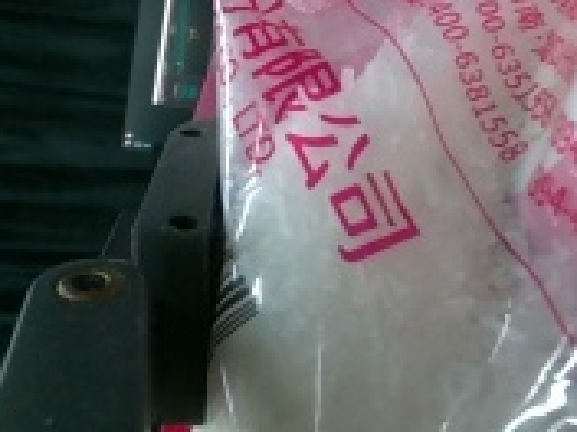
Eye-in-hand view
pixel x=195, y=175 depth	0.10 meters
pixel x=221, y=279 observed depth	0.09 meters
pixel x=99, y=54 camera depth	2.30 meters
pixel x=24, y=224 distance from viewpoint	2.45 meters
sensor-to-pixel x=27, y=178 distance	2.42 meters
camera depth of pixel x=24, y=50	2.33 meters
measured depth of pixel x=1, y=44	2.33 meters
